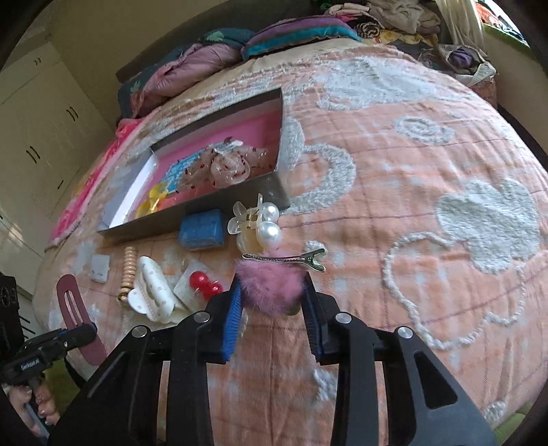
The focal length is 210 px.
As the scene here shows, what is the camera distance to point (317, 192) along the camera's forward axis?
179 mm

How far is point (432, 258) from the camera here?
0.115m

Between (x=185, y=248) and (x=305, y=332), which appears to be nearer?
(x=305, y=332)

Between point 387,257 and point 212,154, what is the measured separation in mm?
178

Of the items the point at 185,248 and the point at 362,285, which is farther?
the point at 185,248

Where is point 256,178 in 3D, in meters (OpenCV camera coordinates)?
(-0.012, -0.036, 0.158)

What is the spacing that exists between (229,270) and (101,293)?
229 millimetres

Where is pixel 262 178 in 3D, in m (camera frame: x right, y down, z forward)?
(-0.008, -0.036, 0.159)

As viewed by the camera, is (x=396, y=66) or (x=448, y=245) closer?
(x=448, y=245)

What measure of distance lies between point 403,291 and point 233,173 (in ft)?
0.504

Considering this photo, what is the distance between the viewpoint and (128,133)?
80.2 centimetres

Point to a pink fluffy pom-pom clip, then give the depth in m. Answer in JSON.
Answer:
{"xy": [271, 285], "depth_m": 0.104}

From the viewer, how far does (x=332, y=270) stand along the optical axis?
140mm

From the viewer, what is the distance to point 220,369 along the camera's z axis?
0.126 meters

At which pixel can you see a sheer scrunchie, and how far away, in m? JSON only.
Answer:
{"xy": [226, 165], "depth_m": 0.174}

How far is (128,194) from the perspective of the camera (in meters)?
0.317

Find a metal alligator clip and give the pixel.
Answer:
[291,256]

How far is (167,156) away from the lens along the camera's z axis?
0.376m

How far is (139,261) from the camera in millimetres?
183

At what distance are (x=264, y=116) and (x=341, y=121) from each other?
5.23 inches
